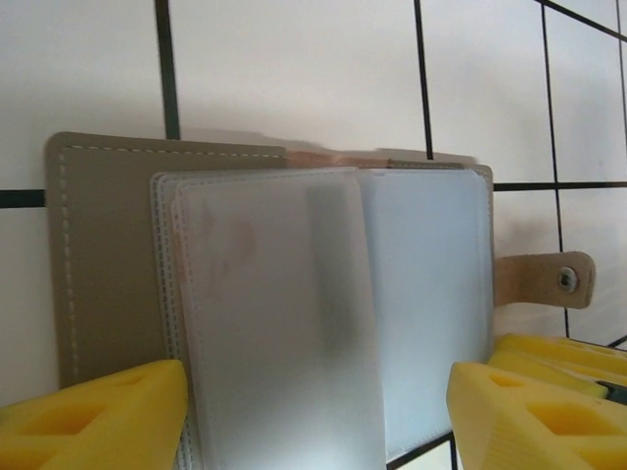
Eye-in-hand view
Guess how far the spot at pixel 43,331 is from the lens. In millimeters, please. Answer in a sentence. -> The depth of the spot at pixel 43,331 is 85 mm.
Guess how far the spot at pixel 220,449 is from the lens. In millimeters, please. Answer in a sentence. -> The depth of the spot at pixel 220,449 is 96 mm.
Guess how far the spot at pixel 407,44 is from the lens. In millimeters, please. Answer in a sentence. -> The depth of the spot at pixel 407,44 is 151 mm.
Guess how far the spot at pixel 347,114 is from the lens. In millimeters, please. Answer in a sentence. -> The depth of the spot at pixel 347,114 is 134 mm.
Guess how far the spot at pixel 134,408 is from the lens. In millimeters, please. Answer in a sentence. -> The depth of the spot at pixel 134,408 is 69 mm.
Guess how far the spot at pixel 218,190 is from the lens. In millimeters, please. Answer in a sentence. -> The depth of the spot at pixel 218,190 is 99 mm.
